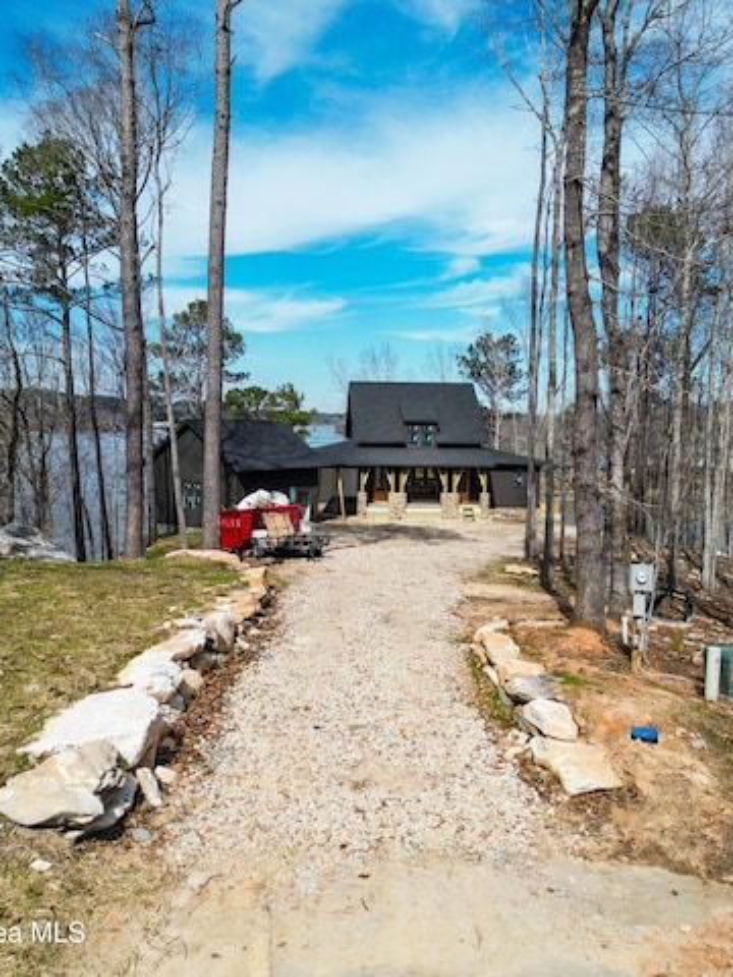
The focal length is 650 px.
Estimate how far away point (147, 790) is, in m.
5.086
